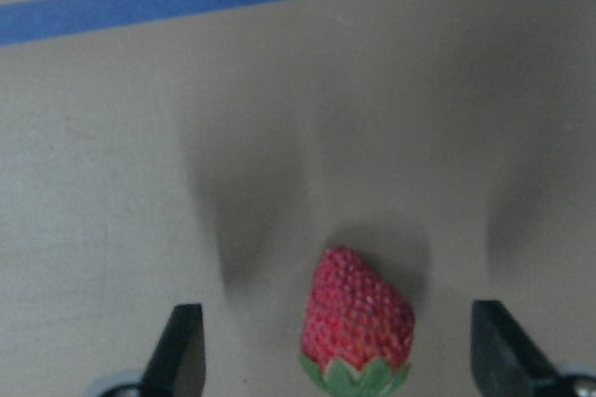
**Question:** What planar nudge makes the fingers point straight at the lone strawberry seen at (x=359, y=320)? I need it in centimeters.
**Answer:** Right 0.5 cm, up 0.8 cm

